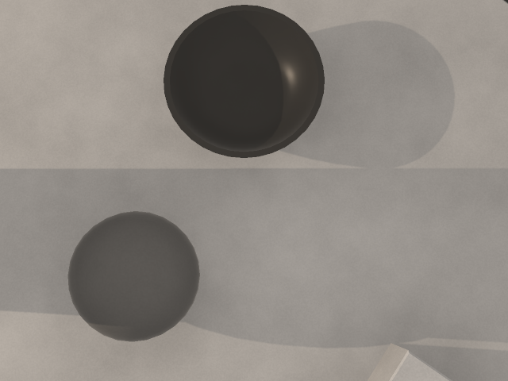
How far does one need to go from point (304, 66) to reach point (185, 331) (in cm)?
14.3

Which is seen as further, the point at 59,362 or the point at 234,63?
the point at 234,63

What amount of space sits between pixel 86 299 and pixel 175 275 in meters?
0.037

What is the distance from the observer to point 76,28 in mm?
297

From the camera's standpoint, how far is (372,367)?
0.267m

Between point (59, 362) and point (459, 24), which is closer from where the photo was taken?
point (59, 362)

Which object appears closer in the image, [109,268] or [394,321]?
[109,268]

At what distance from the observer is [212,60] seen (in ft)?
0.941

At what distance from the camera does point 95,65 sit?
29.4cm

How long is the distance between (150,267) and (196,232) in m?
0.059

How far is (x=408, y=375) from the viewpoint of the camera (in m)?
0.235

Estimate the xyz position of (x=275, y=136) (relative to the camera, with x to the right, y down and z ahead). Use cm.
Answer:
(1.0, -2.7, 27.5)

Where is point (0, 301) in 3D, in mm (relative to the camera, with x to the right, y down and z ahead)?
(-124, 54, 273)

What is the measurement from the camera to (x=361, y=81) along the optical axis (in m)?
0.292

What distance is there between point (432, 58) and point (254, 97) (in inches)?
3.83

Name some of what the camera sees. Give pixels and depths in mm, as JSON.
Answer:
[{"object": "ball", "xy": [133, 276], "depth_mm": 219}]

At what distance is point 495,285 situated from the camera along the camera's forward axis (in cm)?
27.3

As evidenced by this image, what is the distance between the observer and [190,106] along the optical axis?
0.277 metres
